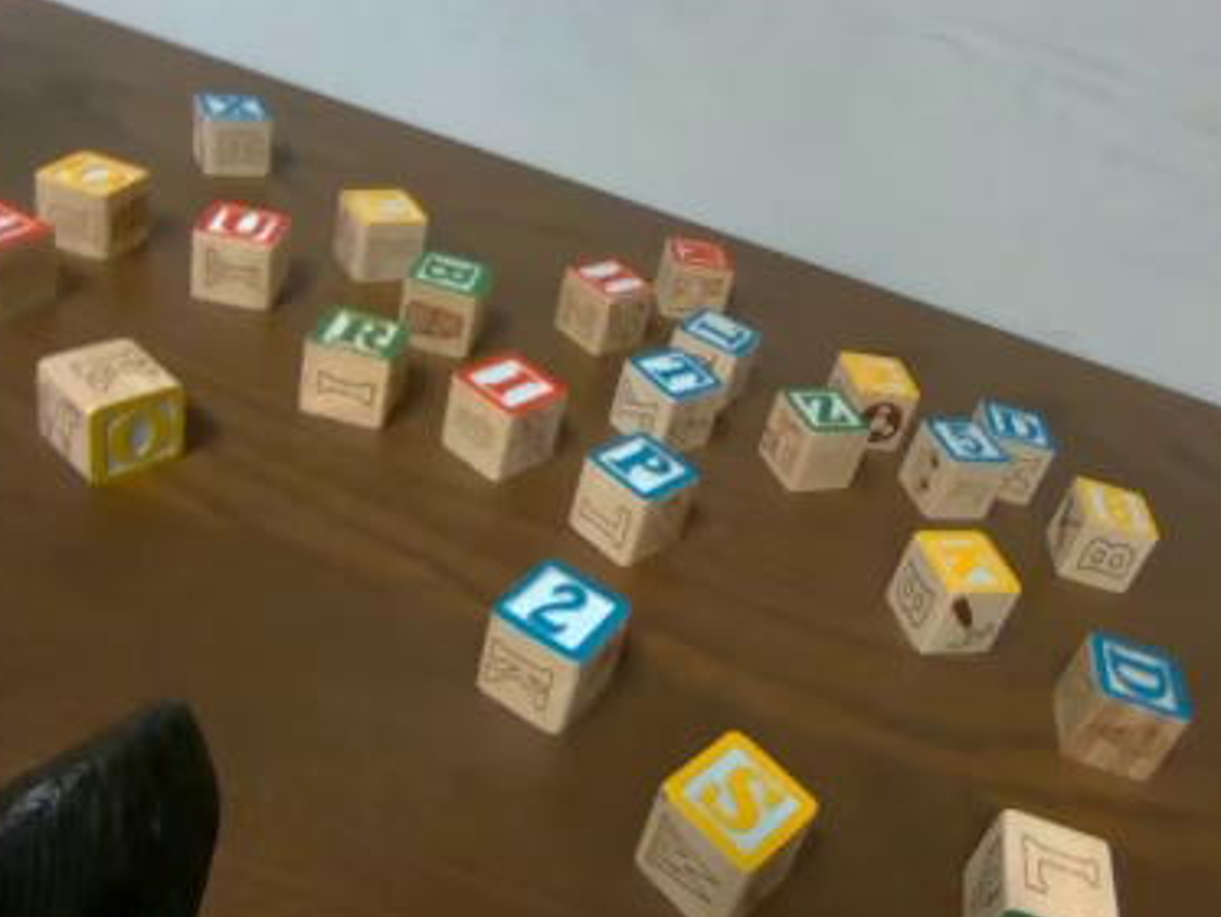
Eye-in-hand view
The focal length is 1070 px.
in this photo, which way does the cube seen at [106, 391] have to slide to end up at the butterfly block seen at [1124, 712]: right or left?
Right.
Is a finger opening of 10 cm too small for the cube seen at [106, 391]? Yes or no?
No.
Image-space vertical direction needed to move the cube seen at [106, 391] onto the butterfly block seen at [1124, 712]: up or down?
Down.
